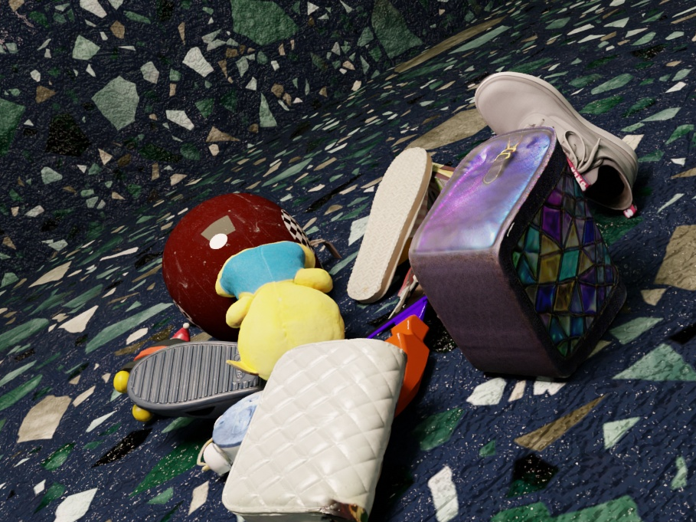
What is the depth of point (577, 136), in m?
0.874
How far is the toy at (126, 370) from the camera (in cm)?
100.1
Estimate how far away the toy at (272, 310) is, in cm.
87.7
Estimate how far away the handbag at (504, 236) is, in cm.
73.1
